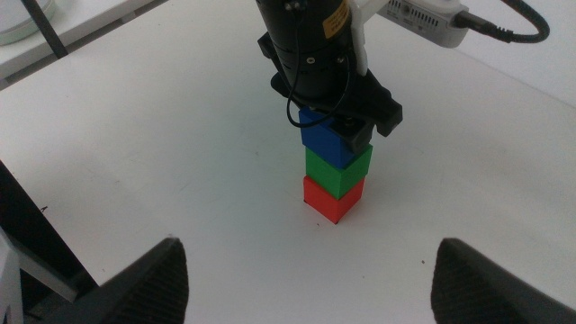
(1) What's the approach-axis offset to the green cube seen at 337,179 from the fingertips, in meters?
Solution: Estimated 0.279 meters.
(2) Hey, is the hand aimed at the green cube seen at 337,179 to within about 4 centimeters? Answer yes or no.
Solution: no
